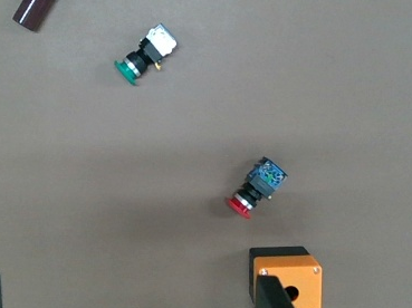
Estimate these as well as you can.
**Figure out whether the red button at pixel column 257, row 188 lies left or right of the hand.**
right

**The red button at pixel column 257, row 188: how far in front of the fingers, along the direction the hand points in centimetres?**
38.1

